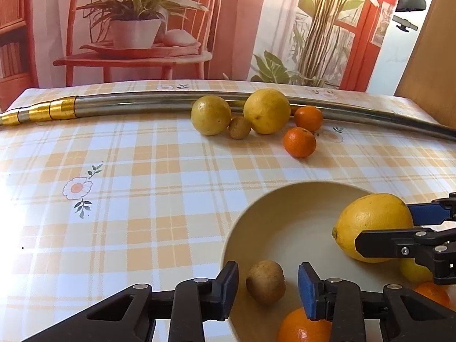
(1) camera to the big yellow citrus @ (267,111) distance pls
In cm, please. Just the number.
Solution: 29.8
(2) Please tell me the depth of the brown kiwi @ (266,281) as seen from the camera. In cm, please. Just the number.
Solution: 16.2
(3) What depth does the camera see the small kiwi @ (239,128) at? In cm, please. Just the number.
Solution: 30.2
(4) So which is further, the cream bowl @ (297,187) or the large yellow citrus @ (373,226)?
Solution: cream bowl
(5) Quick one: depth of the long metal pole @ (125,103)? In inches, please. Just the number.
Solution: 11.8
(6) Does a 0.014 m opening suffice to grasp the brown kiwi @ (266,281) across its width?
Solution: nope
